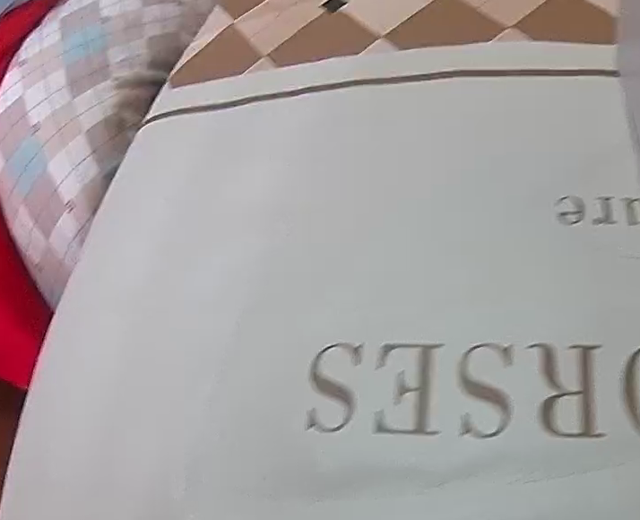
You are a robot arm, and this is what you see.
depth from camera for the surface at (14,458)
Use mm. 195
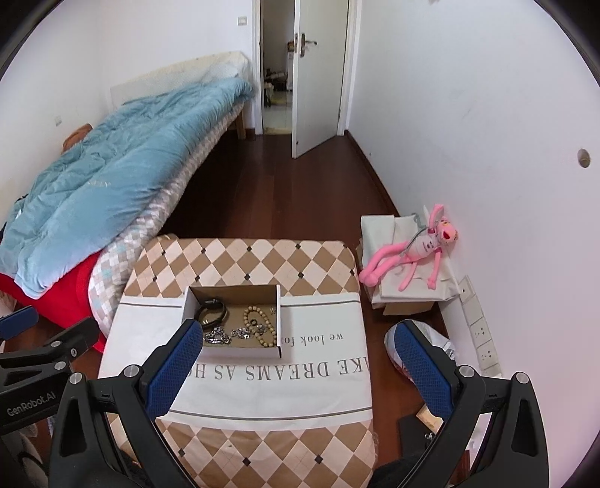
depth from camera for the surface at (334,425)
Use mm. 321
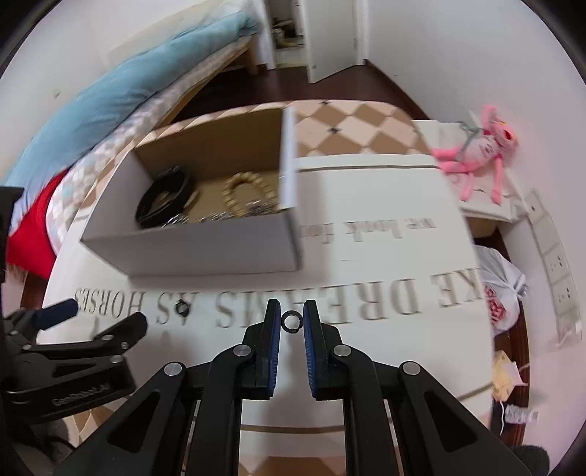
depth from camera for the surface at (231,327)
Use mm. 156
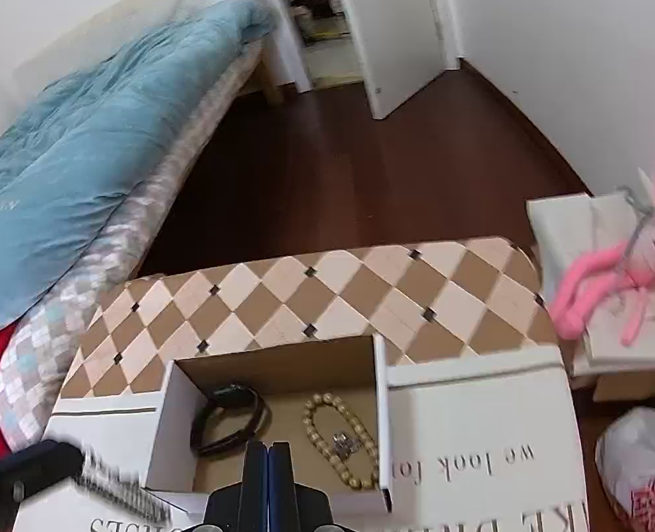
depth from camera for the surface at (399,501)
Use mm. 273
